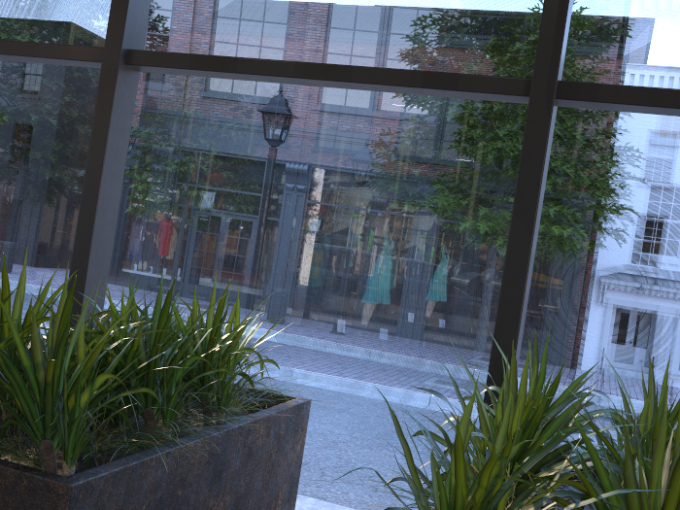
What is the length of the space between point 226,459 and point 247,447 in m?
0.18

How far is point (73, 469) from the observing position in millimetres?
2165

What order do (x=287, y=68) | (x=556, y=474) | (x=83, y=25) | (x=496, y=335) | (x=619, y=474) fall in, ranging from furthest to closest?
1. (x=83, y=25)
2. (x=287, y=68)
3. (x=496, y=335)
4. (x=619, y=474)
5. (x=556, y=474)

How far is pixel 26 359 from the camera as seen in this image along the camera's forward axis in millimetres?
2224

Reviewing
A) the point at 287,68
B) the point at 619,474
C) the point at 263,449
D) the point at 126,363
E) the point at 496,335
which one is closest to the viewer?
the point at 619,474

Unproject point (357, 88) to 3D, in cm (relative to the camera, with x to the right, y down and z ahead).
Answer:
(8, -77, 398)

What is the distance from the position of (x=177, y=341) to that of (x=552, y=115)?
1771 mm

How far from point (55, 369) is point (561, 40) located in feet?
8.04

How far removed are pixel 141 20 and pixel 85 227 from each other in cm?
109

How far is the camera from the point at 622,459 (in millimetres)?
2372

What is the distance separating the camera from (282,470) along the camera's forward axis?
11.7ft

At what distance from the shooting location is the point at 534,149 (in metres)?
3.57

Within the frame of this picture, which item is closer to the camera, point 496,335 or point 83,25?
point 496,335

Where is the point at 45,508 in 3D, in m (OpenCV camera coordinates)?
(-0.72, 0.62, 2.07)

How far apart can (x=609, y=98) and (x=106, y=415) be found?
2.31 meters

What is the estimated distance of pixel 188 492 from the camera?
8.89 ft

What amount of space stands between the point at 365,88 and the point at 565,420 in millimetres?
2010

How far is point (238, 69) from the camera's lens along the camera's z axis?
402cm

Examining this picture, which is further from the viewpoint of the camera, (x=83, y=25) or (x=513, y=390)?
(x=83, y=25)

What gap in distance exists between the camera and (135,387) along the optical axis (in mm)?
2613

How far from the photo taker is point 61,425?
83.5 inches

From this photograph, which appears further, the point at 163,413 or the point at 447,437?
the point at 163,413

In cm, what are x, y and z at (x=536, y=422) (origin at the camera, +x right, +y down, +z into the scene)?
(56, 47, 250)
